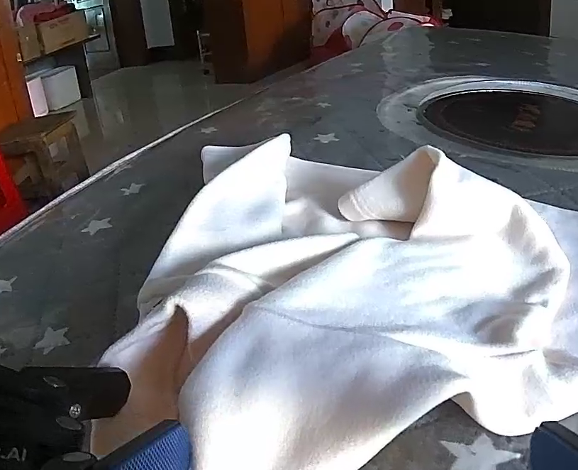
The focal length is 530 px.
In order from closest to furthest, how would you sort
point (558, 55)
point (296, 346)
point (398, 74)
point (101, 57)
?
point (296, 346), point (398, 74), point (558, 55), point (101, 57)

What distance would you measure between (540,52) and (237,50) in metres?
2.898

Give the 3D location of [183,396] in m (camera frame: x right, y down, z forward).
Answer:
(-0.035, 0.050, 0.160)

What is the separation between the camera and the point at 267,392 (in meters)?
0.162

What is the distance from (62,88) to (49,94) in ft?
0.400

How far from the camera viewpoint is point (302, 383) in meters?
0.165

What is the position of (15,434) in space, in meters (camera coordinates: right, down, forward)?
(-0.074, 0.049, 0.118)

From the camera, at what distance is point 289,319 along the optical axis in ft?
0.608

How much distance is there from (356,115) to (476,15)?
4216 millimetres

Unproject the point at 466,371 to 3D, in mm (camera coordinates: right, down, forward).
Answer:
(59, 45, 164)

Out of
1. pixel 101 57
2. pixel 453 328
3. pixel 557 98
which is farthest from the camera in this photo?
pixel 101 57

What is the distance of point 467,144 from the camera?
1.489 feet

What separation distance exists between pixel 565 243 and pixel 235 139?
33.6 centimetres

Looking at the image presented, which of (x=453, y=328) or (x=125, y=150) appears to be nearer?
(x=453, y=328)

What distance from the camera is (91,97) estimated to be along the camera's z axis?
394.3cm

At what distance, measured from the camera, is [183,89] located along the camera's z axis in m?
3.642

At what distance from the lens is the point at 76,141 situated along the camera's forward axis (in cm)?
199.4

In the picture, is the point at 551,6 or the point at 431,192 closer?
the point at 431,192

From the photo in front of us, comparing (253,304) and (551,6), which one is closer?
(253,304)

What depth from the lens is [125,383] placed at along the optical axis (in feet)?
0.591

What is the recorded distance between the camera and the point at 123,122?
313.7cm

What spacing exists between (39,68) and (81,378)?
4.205 m

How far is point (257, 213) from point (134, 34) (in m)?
4.958
